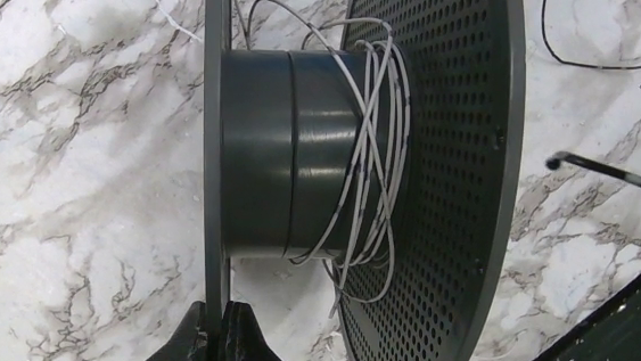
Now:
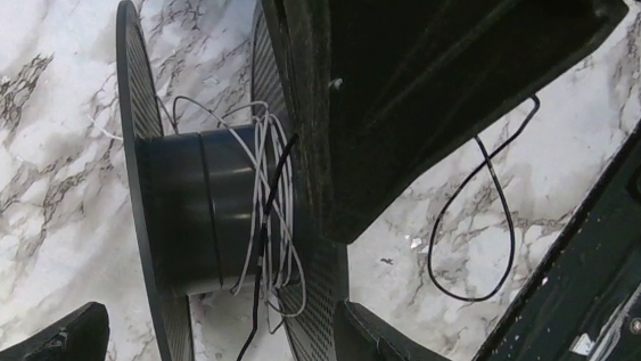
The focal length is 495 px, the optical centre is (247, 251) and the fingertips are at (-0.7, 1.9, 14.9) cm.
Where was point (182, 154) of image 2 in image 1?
[267, 77]
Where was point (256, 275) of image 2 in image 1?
[335, 254]
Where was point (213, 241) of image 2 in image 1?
[289, 201]
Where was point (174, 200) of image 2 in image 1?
[250, 138]
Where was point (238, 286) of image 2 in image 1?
[305, 258]
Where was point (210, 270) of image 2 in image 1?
[276, 234]
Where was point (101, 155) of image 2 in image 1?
[160, 48]
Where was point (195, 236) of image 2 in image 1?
[268, 189]
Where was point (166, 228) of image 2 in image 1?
[235, 171]
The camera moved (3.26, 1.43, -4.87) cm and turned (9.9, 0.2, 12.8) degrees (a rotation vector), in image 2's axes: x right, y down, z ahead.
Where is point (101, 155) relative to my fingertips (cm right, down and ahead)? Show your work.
Same point in image 1: (160, 48)
Lens distortion: small
With the camera's turn undone = (160, 48) rotated by (-9.9, -0.2, -12.8) degrees = (131, 164)
Shift in x = 131 - 101 = 30 px
Pixels from centre = 131 - 247 = -116 px
Depth = (focal length * move right - pixels from centre * move ahead) / shift = (495 * 3.26 - (-116) * (-4.87)) / 30 = (1613.7 - 564.92) / 30 = 1048.78 / 30 = 35.0 cm
Right of the camera = (x - centre x) * depth / focal length = (101 - 247) * 35.0 / 495 = -10.3 cm
Down from the camera = (y - centre y) * depth / focal length = (155 - 251) * 35.0 / 495 = -6.8 cm
Offset = (right, down, depth) - fingertips = (-10.3, -6.8, 35.0) - (-0.7, 1.9, 14.9) = (-9.6, -8.7, 20.1) cm
Between the fingers? no
